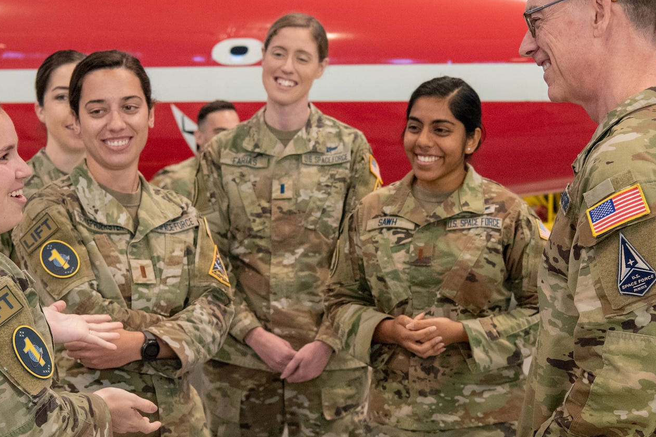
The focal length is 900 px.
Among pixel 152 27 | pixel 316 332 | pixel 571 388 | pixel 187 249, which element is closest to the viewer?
pixel 571 388

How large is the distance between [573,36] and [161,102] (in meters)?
3.54

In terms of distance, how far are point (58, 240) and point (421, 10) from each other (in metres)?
3.35

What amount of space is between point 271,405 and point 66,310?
2.96 ft

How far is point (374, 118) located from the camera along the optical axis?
492 cm

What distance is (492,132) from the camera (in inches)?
199

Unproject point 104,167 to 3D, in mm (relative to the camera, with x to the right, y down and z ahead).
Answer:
(-599, -136, 2382)

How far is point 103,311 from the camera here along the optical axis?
2.22 m

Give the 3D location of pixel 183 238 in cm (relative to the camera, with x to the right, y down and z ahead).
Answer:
(-39, 5, 237)

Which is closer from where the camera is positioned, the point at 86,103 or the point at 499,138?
the point at 86,103

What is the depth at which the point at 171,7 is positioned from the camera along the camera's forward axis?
4.96m

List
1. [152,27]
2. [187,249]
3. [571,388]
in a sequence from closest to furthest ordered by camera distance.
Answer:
[571,388]
[187,249]
[152,27]

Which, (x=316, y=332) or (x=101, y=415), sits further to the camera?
(x=316, y=332)

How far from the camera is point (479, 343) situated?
7.81ft

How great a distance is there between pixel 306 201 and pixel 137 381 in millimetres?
985

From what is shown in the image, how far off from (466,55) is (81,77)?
300 cm

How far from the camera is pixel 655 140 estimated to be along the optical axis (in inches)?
58.6

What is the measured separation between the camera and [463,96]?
254cm

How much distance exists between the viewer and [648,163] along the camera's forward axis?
57.4 inches

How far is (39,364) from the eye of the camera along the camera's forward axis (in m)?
1.56

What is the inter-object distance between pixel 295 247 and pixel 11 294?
1521mm

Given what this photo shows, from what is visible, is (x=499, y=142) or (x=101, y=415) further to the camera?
(x=499, y=142)

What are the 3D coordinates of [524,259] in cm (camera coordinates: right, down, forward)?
(54, 11, 250)
